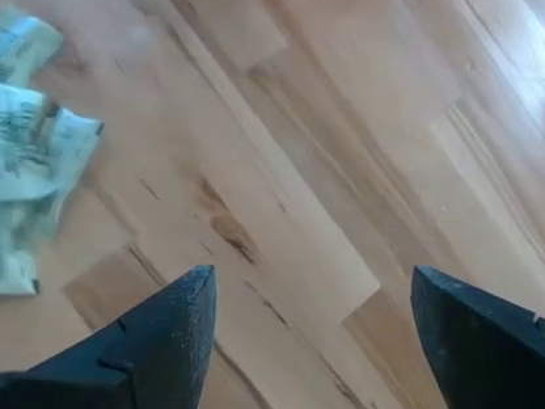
camera range to the spot at pixel (262, 140)	0.236 m
nearer the camera, the spot at pixel (94, 283) or the spot at pixel (522, 172)	the spot at pixel (94, 283)
the spot at pixel (79, 214) distance from lens	0.207 m
the spot at pixel (4, 283) ↔ the spot at pixel (262, 140) distance	0.141 m
